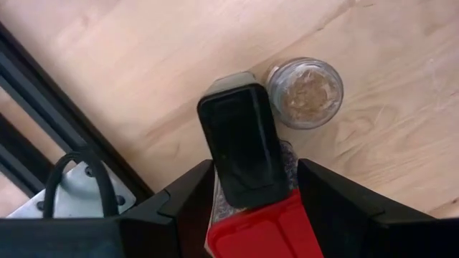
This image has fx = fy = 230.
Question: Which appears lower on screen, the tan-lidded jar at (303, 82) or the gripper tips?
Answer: The gripper tips

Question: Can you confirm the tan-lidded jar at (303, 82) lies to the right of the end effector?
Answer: Yes

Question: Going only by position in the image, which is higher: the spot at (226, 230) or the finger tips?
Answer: The finger tips

